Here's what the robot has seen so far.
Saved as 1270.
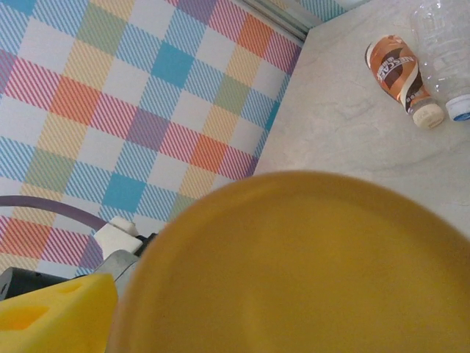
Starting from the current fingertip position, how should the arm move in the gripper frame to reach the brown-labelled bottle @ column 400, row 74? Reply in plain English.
Should be 23.4 cm right, 2.6 cm up and 35.7 cm forward.
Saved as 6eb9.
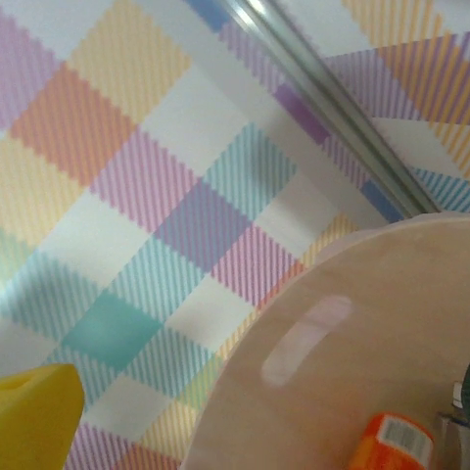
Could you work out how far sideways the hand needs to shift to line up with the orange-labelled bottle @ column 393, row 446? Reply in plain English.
Estimate: 8.8 cm right.
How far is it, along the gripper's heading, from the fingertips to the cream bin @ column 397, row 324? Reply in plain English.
The cream bin @ column 397, row 324 is 15.7 cm ahead.
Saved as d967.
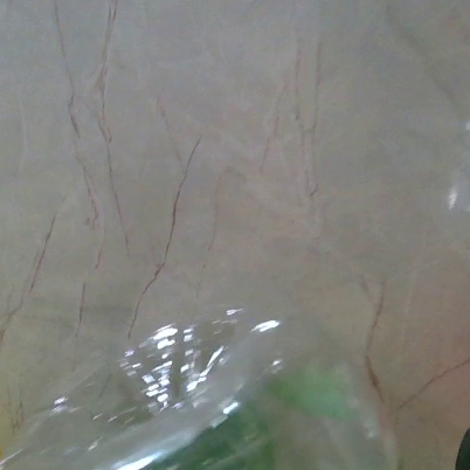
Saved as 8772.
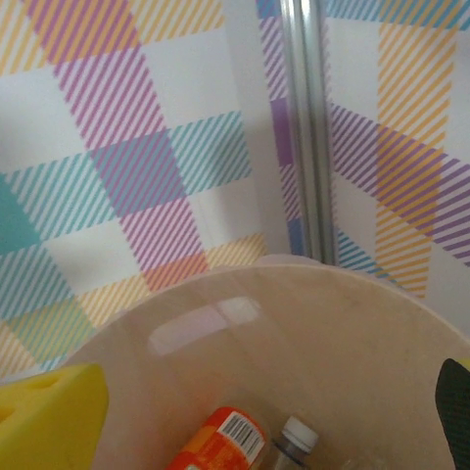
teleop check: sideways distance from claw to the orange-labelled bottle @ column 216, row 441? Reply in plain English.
4.0 cm left, approximately.
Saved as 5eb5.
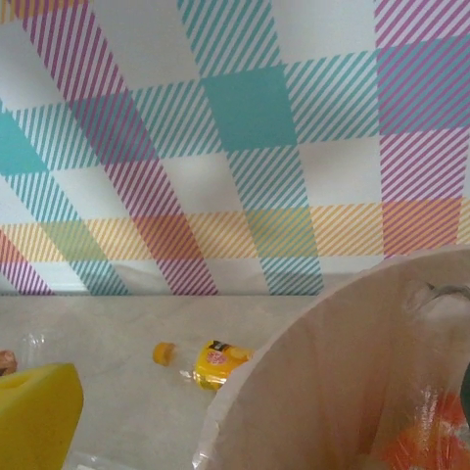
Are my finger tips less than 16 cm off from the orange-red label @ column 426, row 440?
No
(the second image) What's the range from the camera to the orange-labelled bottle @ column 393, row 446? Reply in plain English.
27.1 cm.
